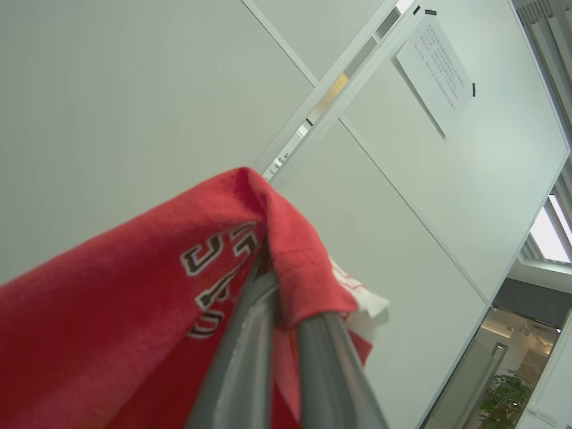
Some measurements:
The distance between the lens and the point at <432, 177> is 86.1 centimeters.
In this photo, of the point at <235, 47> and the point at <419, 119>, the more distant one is the point at <419, 119>.
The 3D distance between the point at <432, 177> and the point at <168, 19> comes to 77.0 centimeters.
